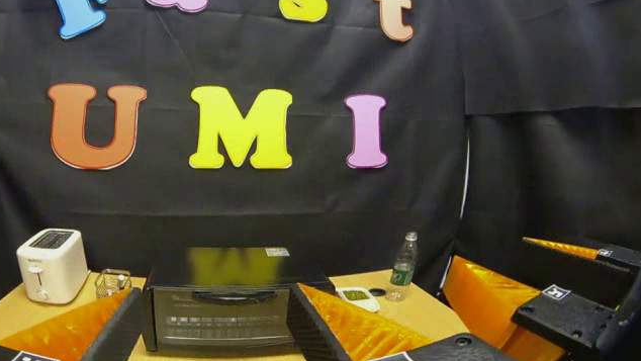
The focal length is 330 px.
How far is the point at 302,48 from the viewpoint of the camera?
94.6 centimetres

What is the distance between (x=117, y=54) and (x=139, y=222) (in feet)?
1.899

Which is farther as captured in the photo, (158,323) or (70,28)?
(70,28)

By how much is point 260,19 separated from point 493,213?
42.80 inches

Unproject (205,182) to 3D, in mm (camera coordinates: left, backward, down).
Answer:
(326, -883, 9)

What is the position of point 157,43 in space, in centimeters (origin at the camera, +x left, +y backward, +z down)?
(46.4, -78.7, -46.4)

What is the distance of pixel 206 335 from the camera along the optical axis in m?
0.463

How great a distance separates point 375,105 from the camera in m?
1.045

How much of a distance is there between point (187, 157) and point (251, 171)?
193 mm

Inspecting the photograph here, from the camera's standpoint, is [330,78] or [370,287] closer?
[370,287]

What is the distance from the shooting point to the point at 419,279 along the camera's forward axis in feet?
3.791

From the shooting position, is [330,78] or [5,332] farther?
[330,78]

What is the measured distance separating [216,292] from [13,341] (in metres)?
0.407

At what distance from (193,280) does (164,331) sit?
0.396 ft

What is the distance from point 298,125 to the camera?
0.967 m

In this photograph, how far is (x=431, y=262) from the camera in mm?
1162

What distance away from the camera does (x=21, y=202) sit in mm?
620

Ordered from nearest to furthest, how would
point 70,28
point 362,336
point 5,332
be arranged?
point 362,336 → point 5,332 → point 70,28

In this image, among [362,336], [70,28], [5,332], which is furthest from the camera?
[70,28]

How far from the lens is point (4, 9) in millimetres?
482

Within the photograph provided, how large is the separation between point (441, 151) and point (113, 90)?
1.101 metres

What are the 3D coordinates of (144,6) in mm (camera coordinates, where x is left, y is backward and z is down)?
(508, -747, -614)

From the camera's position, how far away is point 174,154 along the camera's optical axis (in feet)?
2.764
